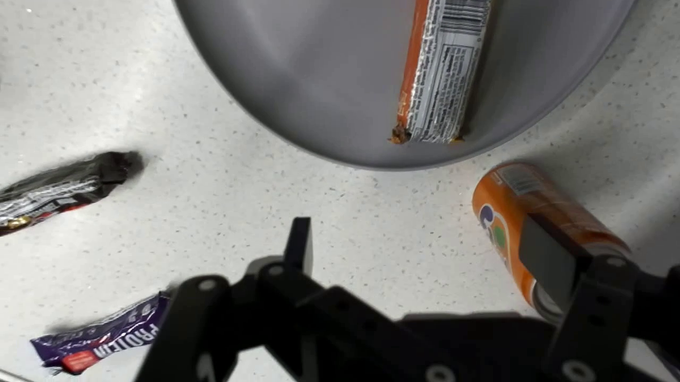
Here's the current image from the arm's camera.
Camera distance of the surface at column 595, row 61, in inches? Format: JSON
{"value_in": 8.9}
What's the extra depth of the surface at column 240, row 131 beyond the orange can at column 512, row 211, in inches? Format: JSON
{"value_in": 1.4}
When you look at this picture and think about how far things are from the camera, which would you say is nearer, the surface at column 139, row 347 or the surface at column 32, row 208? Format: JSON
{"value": "surface at column 32, row 208"}
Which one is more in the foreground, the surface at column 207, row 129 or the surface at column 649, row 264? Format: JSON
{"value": "surface at column 207, row 129"}
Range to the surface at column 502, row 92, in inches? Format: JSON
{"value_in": 9.8}
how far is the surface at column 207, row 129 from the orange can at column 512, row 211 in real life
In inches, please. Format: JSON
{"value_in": 8.0}
